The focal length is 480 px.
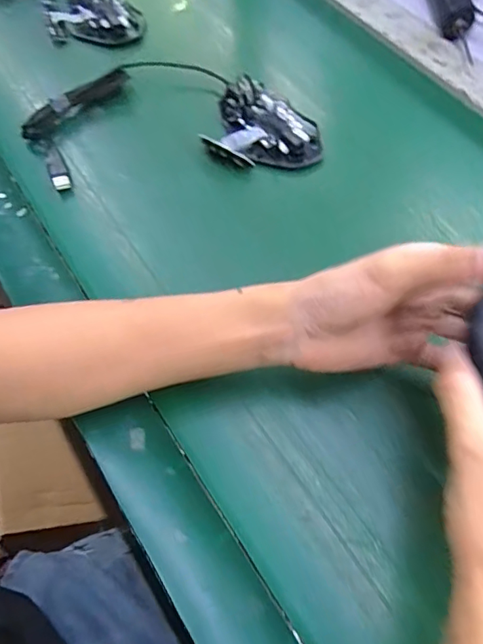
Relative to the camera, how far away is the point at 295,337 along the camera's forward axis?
28.5 centimetres

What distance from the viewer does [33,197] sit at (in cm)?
44.4

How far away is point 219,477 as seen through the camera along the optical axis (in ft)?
0.992

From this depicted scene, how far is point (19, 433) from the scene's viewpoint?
682mm

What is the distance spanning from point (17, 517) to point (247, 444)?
519mm

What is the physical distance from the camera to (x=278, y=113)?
0.474 m

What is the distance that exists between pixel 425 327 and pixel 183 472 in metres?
0.183

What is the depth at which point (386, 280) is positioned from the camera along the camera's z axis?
25.1 centimetres

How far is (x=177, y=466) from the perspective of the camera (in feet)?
1.012

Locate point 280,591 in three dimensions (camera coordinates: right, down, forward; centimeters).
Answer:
(2.4, 16.6, 26.8)

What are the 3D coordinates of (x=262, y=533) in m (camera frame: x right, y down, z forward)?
(0.014, 0.136, 0.283)

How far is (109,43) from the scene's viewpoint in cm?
55.6

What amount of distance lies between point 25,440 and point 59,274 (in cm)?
39.0

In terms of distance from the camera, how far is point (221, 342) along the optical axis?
28.9 centimetres

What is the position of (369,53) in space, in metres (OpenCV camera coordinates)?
(0.140, -0.275, 0.548)

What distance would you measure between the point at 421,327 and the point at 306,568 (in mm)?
167

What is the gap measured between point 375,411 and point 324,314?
9.7 cm

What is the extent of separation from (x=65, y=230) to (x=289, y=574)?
0.321 metres
